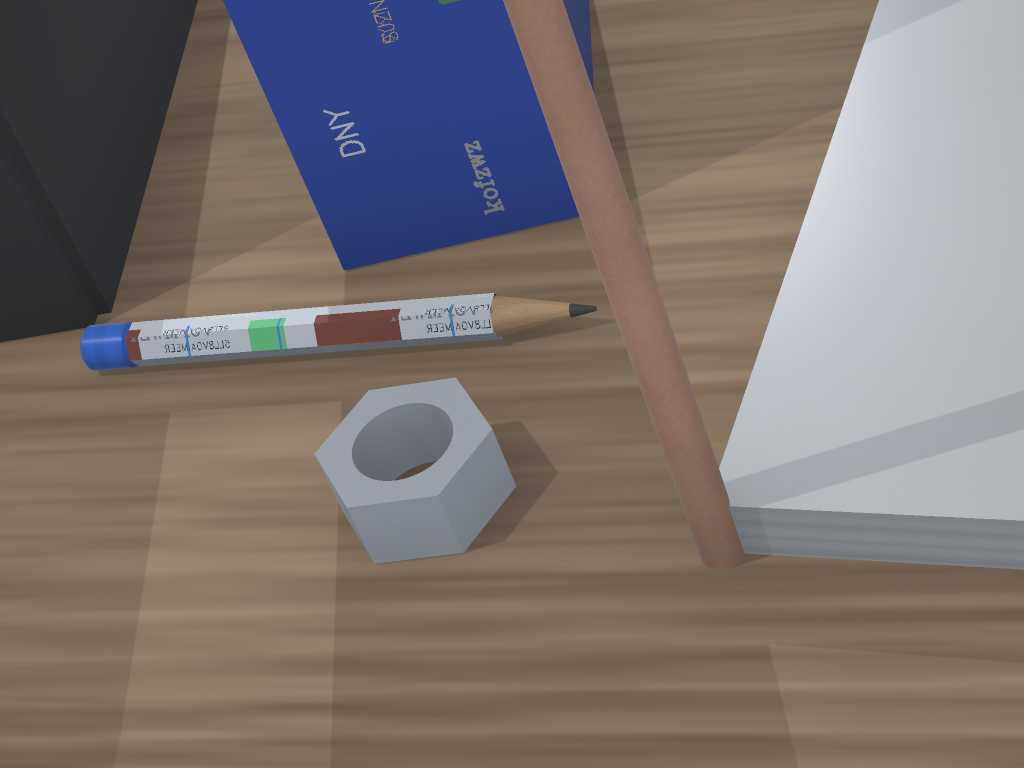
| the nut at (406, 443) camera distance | 0.495 m |
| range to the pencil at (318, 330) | 0.526 m |
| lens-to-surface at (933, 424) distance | 0.448 m |
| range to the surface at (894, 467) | 0.443 m |
